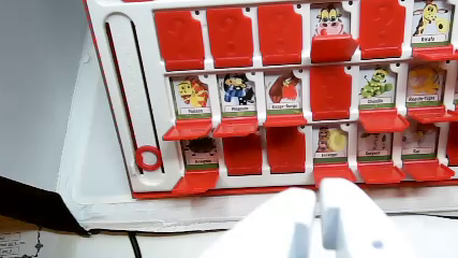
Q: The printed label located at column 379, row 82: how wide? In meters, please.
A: 0.024 meters
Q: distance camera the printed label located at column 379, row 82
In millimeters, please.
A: 256 millimeters
